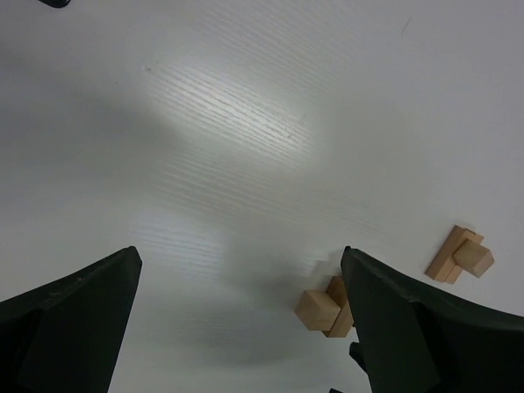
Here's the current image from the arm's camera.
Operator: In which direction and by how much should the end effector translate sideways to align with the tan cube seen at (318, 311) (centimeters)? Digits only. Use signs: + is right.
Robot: +7.1
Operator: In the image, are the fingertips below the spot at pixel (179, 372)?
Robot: no
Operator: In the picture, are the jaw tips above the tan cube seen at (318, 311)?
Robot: yes
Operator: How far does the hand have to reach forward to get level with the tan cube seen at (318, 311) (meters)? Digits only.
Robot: 0.062
